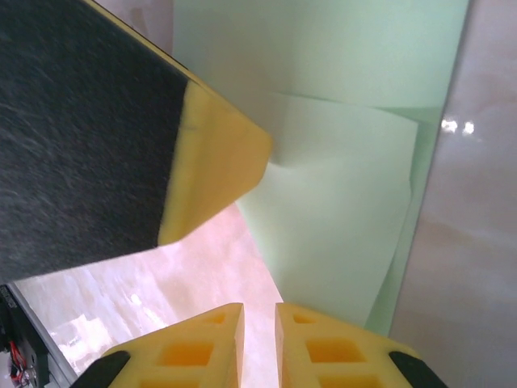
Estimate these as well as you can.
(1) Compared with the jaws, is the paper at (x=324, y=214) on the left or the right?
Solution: Right.
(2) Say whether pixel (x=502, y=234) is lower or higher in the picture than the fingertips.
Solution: Higher.
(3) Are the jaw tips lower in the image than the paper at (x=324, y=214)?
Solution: Yes.
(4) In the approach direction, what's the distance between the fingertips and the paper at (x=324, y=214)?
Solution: 13 millimeters.
